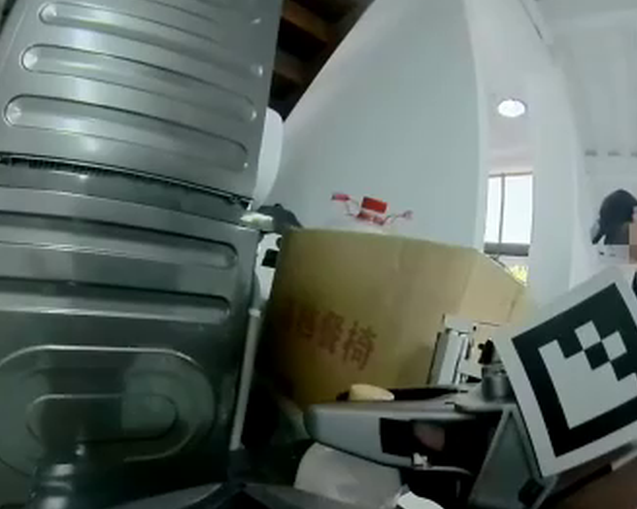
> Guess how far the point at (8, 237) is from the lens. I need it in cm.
The depth is 27.3 cm.
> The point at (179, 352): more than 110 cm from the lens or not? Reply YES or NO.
NO
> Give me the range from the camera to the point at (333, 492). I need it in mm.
The point at (333, 492) sits about 153 mm away.
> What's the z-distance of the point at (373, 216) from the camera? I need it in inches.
30.6 in or so.
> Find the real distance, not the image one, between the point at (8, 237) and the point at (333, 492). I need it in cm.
Estimated: 48.7 cm.
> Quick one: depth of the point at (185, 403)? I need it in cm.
Roughly 43.3 cm from the viewpoint.
